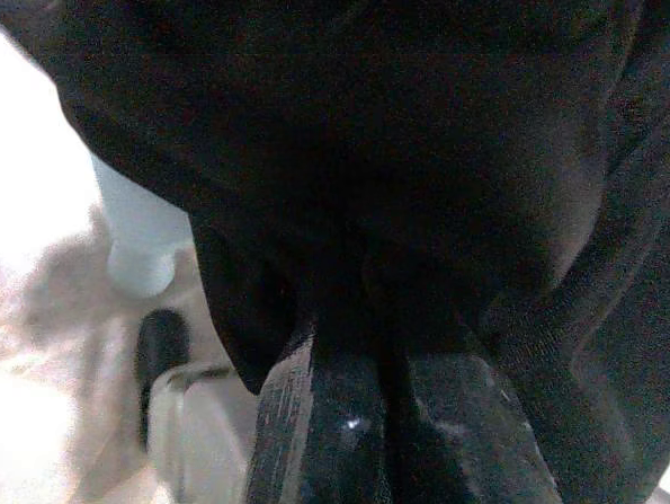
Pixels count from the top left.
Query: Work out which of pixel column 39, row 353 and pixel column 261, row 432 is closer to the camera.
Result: pixel column 261, row 432
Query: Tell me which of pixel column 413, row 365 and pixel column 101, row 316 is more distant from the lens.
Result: pixel column 101, row 316
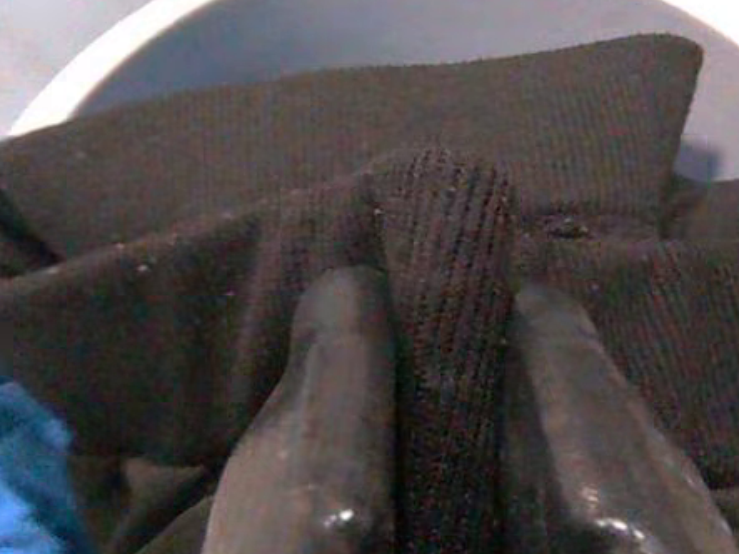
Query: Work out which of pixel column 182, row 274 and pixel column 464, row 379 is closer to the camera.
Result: pixel column 464, row 379
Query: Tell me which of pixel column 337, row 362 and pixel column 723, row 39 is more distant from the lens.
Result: pixel column 723, row 39
